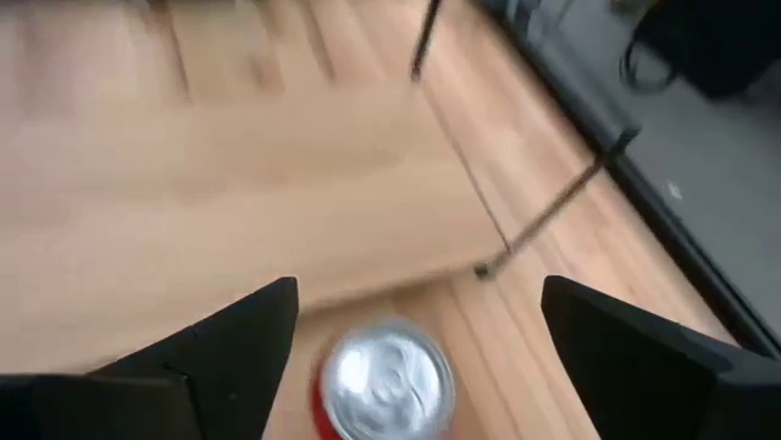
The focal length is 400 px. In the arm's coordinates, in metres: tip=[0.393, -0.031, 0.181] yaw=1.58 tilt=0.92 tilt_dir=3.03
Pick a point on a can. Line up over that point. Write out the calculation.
Can: at (385, 381)
Spot straight below the gripper: (387, 353)
Error right in the picture ≈ 0.000 m
Error up in the picture ≈ -0.011 m
Picture right, in the arm's axes = (cos(yaw), sin(yaw)) = (cos(1.58), sin(1.58)) = (-0.009, 1.000)
Picture up, in the arm's axes = (-sin(yaw), cos(yaw)) = (-1.000, -0.009)
Move = error right · picture right + error up · picture up = 0.000 · (-0.009, 1.000) + (-0.011) · (-1.000, -0.009) = (0.011, 0.000) m
Target = tip + move = (0.393, -0.031) + (0.011, 0.000) = (0.404, -0.031) m
Length of the move = √(0.011² + 0.000²) = 0.011 m
Already lined up (within 0.02 m)? 0.011 < 0.02, so yes
